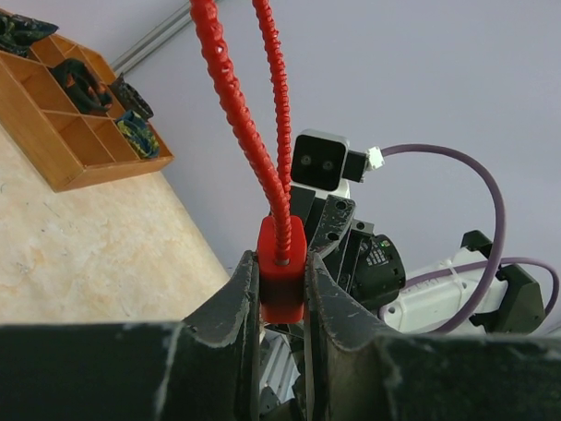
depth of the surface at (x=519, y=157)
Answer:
74.4 centimeters
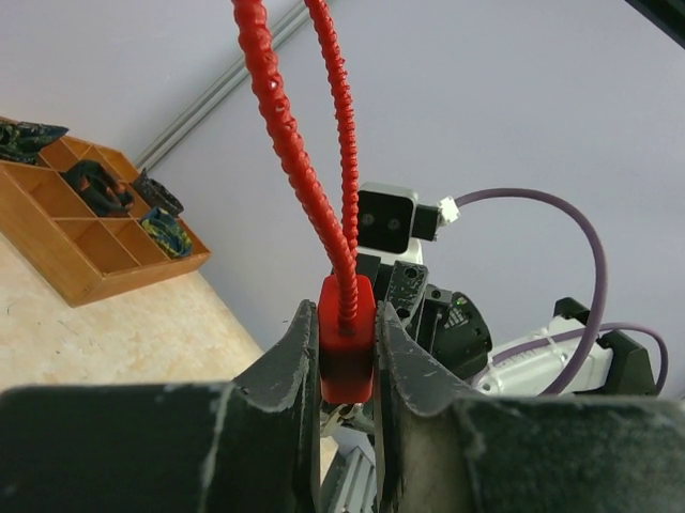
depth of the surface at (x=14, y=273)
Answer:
42.0 centimeters
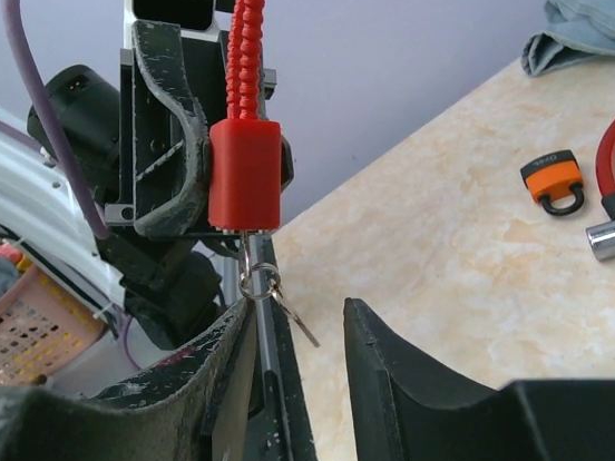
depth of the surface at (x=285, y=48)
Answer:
65.4 centimeters
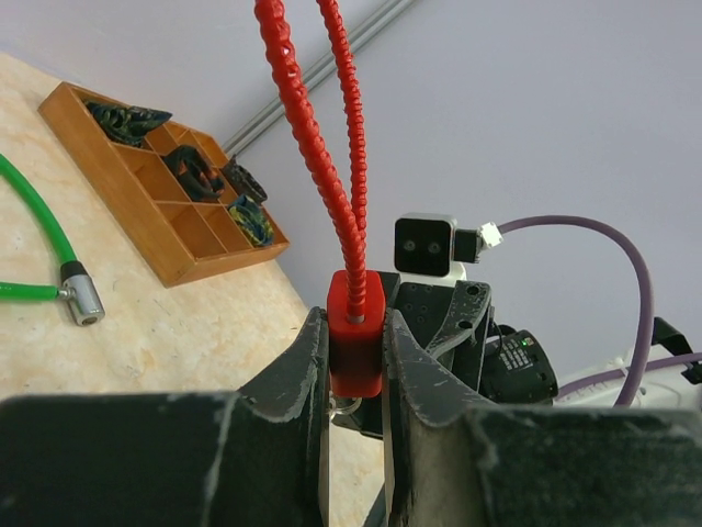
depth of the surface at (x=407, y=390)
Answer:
7.9 centimeters
